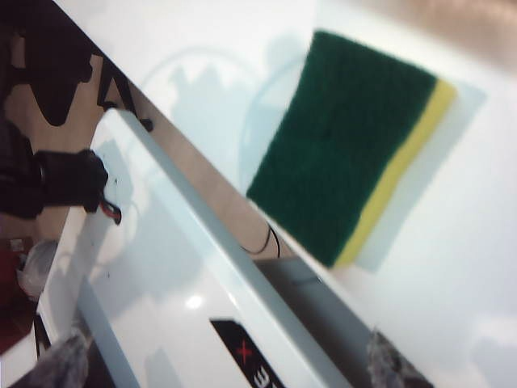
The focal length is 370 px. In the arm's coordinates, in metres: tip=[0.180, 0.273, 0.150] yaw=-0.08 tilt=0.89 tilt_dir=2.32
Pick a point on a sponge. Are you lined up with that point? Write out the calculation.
Sponge: pixel (365, 109)
Going straight down, the gripper lands at: (413, 268)
Error right in the picture ≈ -0.012 m
Error up in the picture ≈ 0.077 m
Picture right, in the arm's axes = (cos(yaw), sin(yaw)) = (cos(-0.08), sin(-0.08)) = (0.997, -0.080)
Picture up, in the arm's axes = (-sin(yaw), cos(yaw)) = (0.080, 0.997)
Move = error right × picture right + error up × picture up = -0.012 × (0.997, -0.080) + 0.077 × (0.080, 0.997) = (-0.006, 0.078) m
Target = tip + move = (0.180, 0.273) + (-0.006, 0.078) = (0.174, 0.351) m
Distance to move = √((-0.006)² + 0.078²) = 0.078 m
Lined up (within 0.02 m)? 0.078 ≥ 0.02, so no
